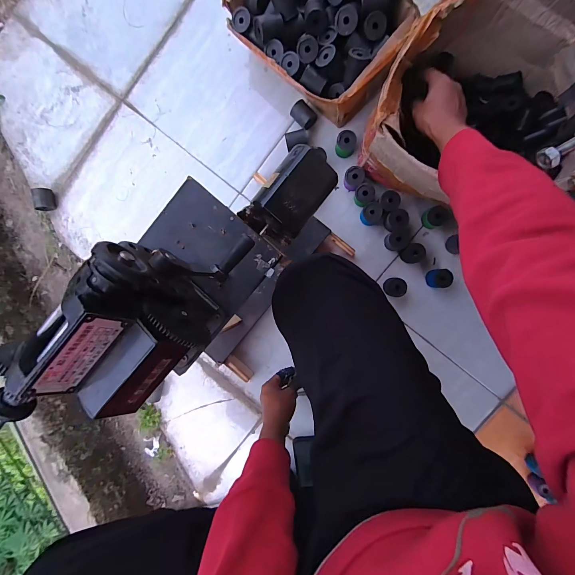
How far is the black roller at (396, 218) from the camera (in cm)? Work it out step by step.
Endpoints: (384, 220), (409, 220)
Actual size ≈ 5.7 cm
Apparent size = 409 − 384 = 25 px
Focal length ≈ 300 px
Depth = focal length × actual size / apparent size = 300 × 5.7 / 25 = 68.4 cm
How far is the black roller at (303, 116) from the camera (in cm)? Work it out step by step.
Endpoints: (293, 104), (314, 124)
Actual size ≈ 6.7 cm
Apparent size = √((314 − 293)² + (124 − 104)²) = 29 px
Depth = focal length × actual size / apparent size = 300 × 6.7 / 29 = 69.3 cm
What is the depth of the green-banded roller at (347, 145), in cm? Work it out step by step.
Endpoints: (346, 129), (346, 158)
Actual size ≈ 6.6 cm
Apparent size = 158 − 129 = 29 px
Depth = focal length × actual size / apparent size = 300 × 6.6 / 29 = 68.3 cm
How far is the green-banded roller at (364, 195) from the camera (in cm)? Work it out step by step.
Endpoints: (364, 182), (364, 206)
Actual size ≈ 5.5 cm
Apparent size = 206 − 182 = 24 px
Depth = focal length × actual size / apparent size = 300 × 5.5 / 24 = 68.8 cm
